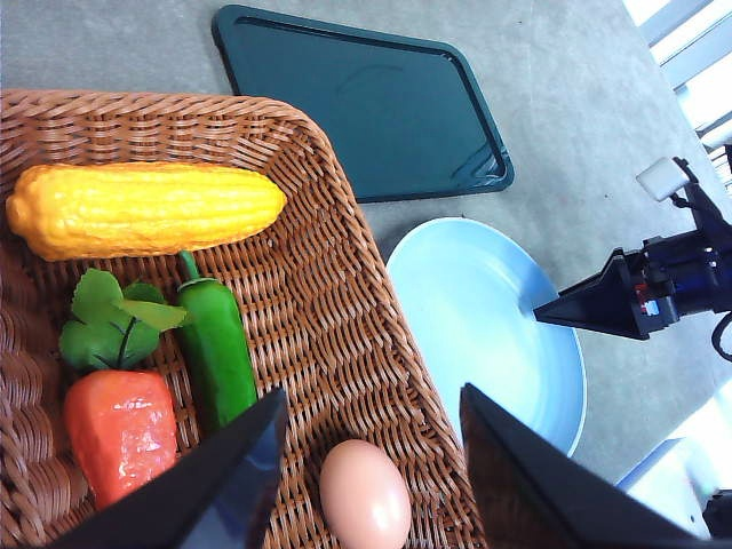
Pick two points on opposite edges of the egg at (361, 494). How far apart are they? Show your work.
Real size ≈ 4.6 cm
Edges: (320, 494), (408, 494)
Apparent size = 408 − 320 = 88 px
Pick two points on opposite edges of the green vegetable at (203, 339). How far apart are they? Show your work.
Real size ≈ 3.1 cm
Edges: (181, 346), (242, 329)
Apparent size = √((242 − 181)² + (346 − 329)²) = 63 px
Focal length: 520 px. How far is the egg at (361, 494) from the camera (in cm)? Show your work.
Depth = focal length × real size ÷ apparent size = 520 × 4.6 ÷ 88 = 27.2 cm
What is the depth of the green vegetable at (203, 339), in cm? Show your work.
Depth = focal length × real size ÷ apparent size = 520 × 3.1 ÷ 63 = 25.6 cm
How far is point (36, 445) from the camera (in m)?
0.198
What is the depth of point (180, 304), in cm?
25.9
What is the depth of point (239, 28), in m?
0.396
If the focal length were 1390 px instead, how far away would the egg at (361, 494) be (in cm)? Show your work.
Depth = focal length × real size ÷ apparent size = 1390 × 4.6 ÷ 88 = 72.7 cm
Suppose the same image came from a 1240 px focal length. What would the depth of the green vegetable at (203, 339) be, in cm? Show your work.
Depth = focal length × real size ÷ apparent size = 1240 × 3.1 ÷ 63 = 61.0 cm
